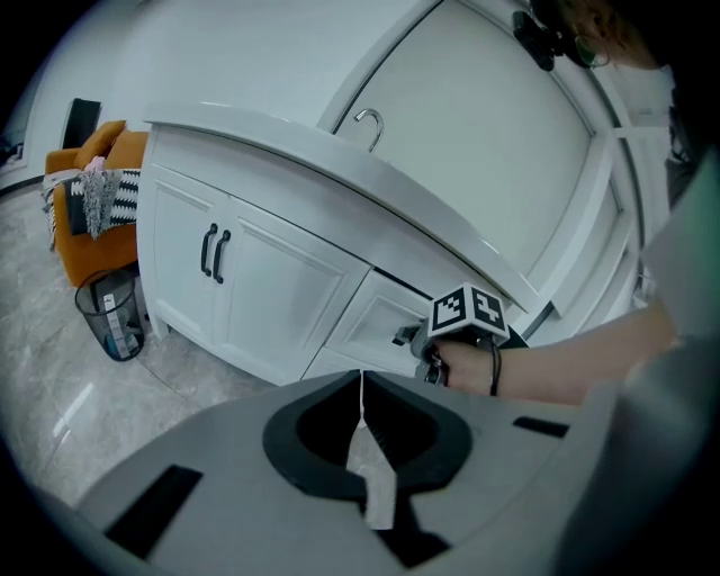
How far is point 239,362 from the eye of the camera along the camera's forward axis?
1.475 feet

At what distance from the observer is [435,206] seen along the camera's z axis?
21.5cm

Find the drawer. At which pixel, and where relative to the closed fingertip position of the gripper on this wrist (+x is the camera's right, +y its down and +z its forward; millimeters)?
(383, 321), offset (42, 18, 245)

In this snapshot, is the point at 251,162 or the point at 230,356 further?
the point at 230,356

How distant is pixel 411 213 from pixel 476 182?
875 millimetres

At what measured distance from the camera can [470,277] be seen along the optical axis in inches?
11.88

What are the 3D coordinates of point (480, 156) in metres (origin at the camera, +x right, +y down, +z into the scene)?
(0.649, -0.701, 0.657)

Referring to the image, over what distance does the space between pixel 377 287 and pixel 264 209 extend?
247 millimetres

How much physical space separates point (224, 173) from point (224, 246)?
14.1 cm

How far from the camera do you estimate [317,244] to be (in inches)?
11.23

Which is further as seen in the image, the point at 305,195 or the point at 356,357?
the point at 356,357

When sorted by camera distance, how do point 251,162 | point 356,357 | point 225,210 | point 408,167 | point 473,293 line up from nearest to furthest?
point 473,293 < point 251,162 < point 225,210 < point 356,357 < point 408,167

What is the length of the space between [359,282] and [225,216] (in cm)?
28.9

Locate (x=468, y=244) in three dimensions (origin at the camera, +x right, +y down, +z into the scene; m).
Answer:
(0.172, -0.068, 0.237)

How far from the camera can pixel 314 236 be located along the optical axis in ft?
0.915

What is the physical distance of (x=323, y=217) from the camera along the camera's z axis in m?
0.264

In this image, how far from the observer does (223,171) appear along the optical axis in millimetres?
221

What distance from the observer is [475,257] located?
24.5 cm
